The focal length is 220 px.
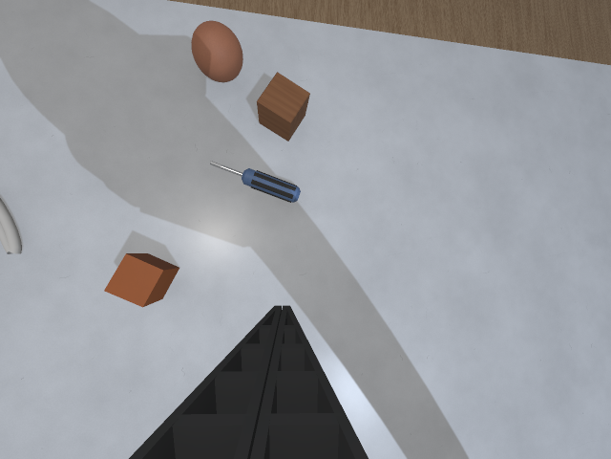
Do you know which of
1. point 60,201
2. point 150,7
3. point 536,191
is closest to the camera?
point 60,201

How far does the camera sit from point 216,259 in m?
0.200

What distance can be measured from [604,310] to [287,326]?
0.381m

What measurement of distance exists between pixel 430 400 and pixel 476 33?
1.726m

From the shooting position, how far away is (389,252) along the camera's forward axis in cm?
22.4

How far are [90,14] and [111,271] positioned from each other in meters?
0.239

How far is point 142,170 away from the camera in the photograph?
0.654 ft

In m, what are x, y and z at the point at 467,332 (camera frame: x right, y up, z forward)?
(0.165, -0.105, 0.226)

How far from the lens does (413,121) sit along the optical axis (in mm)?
243

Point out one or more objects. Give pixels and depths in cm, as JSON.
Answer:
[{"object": "cube", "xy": [141, 278], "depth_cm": 16.4}, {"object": "ball", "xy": [217, 52], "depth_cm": 18.1}, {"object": "screwdriver", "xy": [265, 183], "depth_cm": 19.8}, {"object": "block", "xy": [283, 106], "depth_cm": 18.8}]

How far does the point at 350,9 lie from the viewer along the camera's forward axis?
3.554 ft

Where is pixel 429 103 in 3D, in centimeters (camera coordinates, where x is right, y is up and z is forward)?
(13.8, 14.0, 24.8)

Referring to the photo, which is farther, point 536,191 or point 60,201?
point 536,191

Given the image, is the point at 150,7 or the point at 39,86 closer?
the point at 39,86

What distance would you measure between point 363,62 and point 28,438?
1.451 feet

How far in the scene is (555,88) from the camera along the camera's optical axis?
0.904 ft

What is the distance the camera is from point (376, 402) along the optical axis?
0.679ft

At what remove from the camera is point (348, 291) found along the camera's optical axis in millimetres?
214
